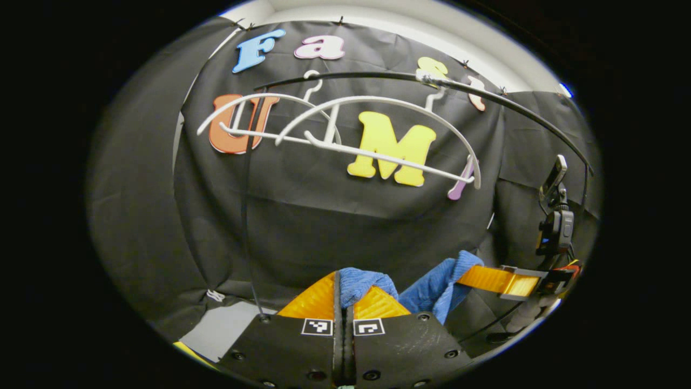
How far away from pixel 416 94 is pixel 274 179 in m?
0.714

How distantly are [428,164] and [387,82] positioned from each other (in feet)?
1.442

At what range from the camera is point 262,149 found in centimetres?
57.1

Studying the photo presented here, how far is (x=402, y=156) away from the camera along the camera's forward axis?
640mm

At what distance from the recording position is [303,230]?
68.5 centimetres

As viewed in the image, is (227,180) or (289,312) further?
(227,180)

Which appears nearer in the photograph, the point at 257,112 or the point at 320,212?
the point at 257,112

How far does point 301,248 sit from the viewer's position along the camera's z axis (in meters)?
0.711

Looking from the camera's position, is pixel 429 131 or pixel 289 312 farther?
pixel 429 131

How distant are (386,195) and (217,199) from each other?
0.731 metres

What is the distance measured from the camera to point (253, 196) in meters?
0.623

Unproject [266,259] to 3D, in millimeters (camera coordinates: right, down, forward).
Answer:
(-378, 329, 721)

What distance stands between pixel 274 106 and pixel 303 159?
0.270m

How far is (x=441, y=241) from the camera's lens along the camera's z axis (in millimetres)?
755

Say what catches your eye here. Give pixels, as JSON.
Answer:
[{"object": "blue cloth", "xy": [432, 289]}, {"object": "bare white hangers", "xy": [345, 129]}]

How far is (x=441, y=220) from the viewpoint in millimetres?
727

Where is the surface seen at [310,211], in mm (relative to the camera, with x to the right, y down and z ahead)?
(-135, 55, 664)

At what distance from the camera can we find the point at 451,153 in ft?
2.106
